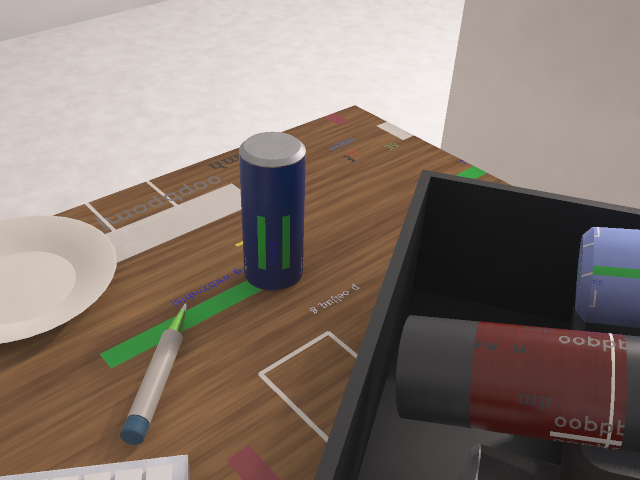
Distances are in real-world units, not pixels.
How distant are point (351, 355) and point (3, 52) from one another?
254.7 cm

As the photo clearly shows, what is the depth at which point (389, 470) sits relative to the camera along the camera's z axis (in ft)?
1.435

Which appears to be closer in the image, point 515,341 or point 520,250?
point 515,341

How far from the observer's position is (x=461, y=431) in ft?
1.524

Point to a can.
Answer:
(272,209)

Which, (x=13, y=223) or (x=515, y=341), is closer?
(x=515, y=341)

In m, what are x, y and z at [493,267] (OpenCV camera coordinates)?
(0.145, 0.023, 0.548)

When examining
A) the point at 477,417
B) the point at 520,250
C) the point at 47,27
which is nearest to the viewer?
the point at 477,417

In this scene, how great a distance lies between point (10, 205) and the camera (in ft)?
5.726

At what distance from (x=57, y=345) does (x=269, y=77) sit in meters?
2.071

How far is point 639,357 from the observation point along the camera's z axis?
0.328 meters

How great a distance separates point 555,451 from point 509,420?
137 millimetres

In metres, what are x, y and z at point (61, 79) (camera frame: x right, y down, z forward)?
(-0.942, -0.585, 2.390)

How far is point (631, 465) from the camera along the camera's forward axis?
1.241 ft

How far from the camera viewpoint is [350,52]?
2701 mm

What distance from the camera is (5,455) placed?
44.0 cm

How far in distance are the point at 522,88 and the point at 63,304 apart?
0.694 meters

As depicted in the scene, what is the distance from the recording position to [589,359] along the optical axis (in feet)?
1.092
